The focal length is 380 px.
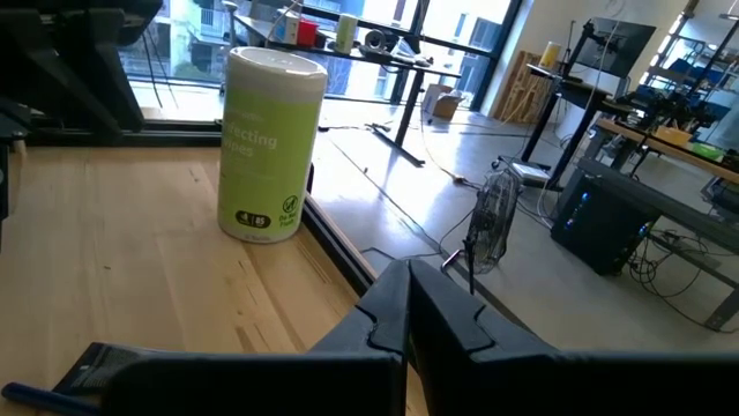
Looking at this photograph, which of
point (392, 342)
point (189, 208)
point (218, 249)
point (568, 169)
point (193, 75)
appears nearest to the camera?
point (392, 342)

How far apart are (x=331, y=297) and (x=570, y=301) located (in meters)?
2.04

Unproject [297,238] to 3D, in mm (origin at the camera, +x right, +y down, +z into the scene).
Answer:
(-105, 40, 495)

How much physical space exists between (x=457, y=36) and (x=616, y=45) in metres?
2.25

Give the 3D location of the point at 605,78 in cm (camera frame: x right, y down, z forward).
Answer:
(174.3, -98.9, 281.8)

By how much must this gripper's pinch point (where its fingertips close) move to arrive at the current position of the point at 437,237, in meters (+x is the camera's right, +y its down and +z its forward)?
(0.352, 0.158, 2.134)

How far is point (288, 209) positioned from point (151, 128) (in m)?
0.35

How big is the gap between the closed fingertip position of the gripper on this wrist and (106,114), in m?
0.23

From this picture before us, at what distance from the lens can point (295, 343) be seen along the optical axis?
0.35 metres

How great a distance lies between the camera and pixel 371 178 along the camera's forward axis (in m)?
2.74

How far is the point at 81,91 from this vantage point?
0.22 meters

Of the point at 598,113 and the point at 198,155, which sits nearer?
the point at 198,155

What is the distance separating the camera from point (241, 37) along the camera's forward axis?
2.83 metres

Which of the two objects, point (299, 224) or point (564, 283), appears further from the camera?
point (564, 283)

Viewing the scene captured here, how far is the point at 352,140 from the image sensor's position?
3.30 metres

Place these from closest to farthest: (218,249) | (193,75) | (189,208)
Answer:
1. (218,249)
2. (189,208)
3. (193,75)

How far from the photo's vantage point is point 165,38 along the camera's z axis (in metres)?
3.04

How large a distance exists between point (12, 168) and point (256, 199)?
1.028 feet

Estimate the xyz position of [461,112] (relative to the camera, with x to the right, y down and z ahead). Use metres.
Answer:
(1.183, -1.331, 5.214)

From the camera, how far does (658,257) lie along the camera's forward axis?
9.369 ft

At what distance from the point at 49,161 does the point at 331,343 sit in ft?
2.03

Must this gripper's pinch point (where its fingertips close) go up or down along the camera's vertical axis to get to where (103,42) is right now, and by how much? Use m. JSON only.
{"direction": "up", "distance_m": 0.126}

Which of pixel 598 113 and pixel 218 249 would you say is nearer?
pixel 218 249

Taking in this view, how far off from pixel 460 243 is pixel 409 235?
326mm

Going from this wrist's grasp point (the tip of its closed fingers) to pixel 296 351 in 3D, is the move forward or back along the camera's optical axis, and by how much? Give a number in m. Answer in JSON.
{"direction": "forward", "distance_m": 0.236}

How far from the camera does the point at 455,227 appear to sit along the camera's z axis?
7.942 ft

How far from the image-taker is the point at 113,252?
1.279 ft
